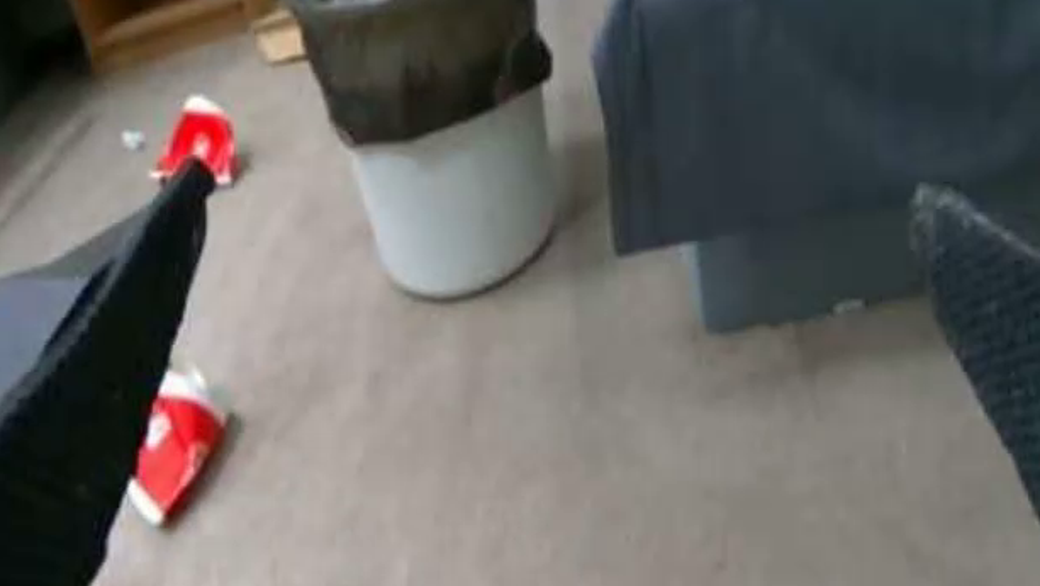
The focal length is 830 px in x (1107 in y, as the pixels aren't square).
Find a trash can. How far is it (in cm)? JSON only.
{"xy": [416, 7], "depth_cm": 72.7}
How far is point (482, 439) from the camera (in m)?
0.702
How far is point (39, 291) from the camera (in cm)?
9.7
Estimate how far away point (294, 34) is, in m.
1.593
